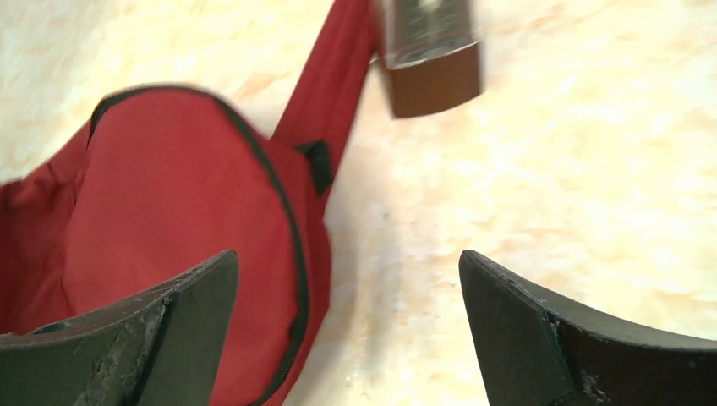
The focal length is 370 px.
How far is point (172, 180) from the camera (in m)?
0.274
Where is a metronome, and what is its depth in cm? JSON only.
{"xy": [431, 59], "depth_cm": 30.7}
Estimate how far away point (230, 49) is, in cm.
44.8
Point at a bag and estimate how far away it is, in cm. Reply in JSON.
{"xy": [169, 185], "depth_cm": 27.4}
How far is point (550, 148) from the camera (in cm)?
32.6
